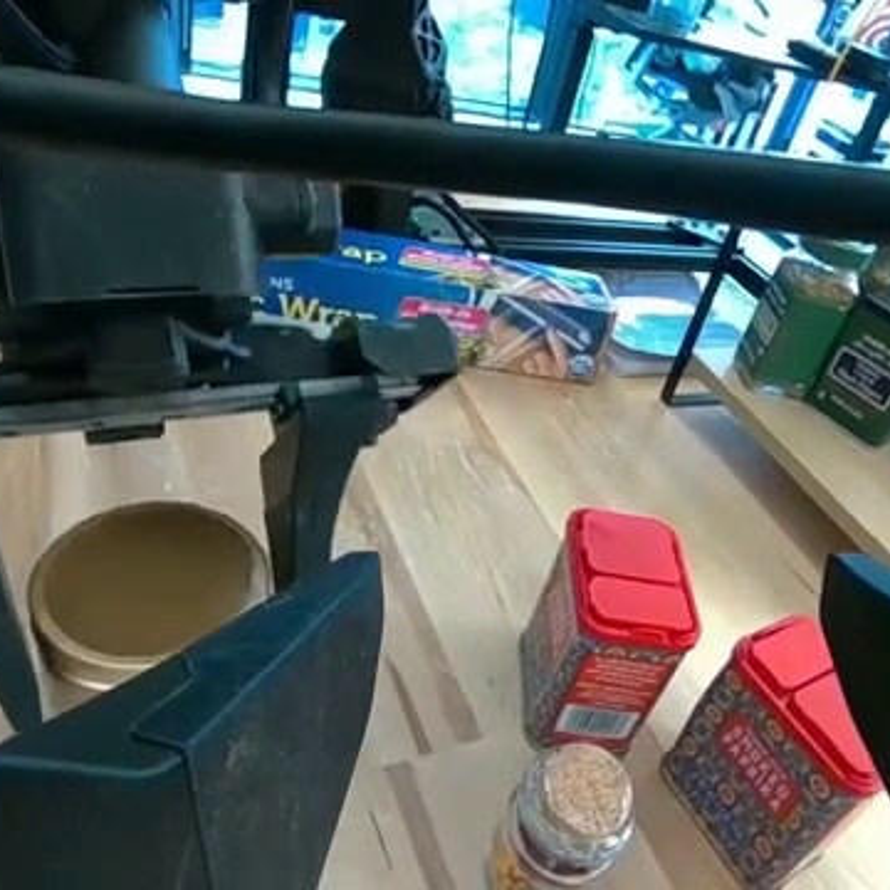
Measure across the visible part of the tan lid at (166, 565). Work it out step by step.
Real span ≈ 5.6 cm
Edge pixels: (40, 638), (239, 524)
Span in the image = √((239 − 40)² + (638 − 524)²) = 229 px
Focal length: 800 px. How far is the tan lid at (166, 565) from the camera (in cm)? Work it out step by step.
Depth = focal length × real span / span in the image = 800 × 5.6 / 229 = 19.6 cm
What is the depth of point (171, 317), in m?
0.188
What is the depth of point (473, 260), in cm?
52.9
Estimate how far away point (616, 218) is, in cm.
78.2
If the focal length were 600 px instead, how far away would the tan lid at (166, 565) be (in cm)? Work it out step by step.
Depth = focal length × real span / span in the image = 600 × 5.6 / 229 = 14.7 cm
